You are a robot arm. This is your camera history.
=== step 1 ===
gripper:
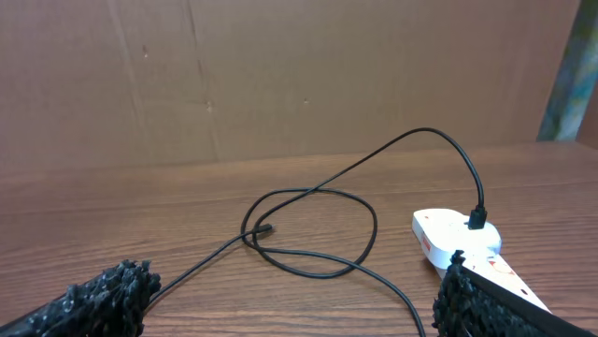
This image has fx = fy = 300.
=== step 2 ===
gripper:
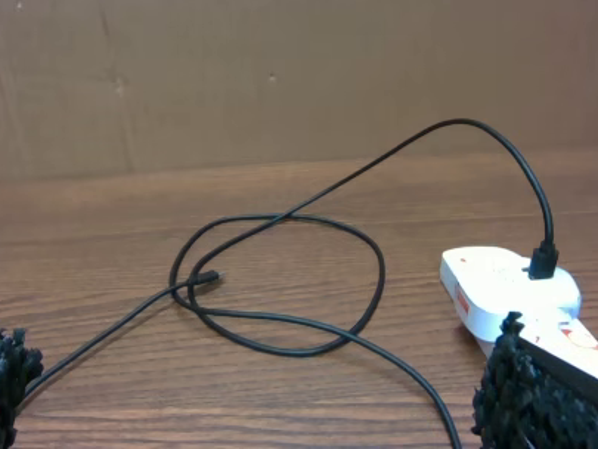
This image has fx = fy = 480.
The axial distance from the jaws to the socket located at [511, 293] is 16.9cm.
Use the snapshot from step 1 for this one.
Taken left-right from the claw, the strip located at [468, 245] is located 16.3cm to the right.
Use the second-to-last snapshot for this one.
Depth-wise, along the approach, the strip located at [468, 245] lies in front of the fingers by 15.9cm.
